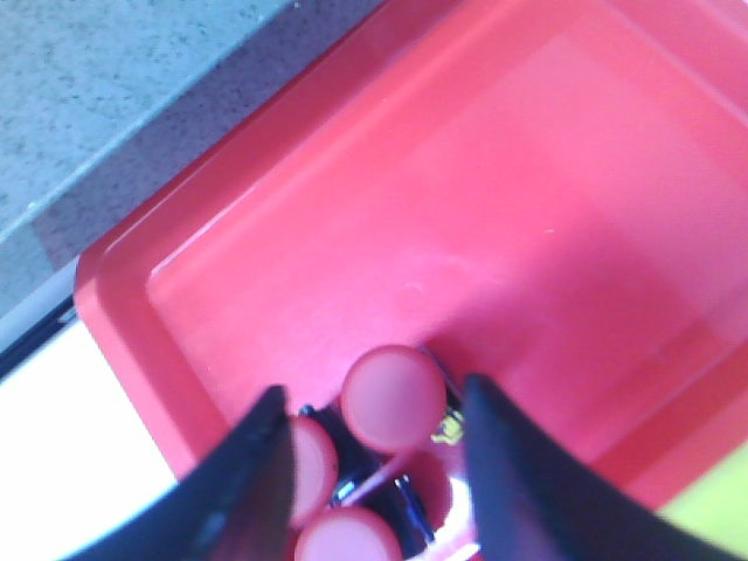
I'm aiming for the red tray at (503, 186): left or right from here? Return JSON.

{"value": "right"}

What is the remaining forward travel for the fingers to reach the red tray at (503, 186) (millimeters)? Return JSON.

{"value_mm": 185}

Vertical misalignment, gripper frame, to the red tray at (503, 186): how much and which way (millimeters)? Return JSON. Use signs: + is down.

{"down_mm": -8}

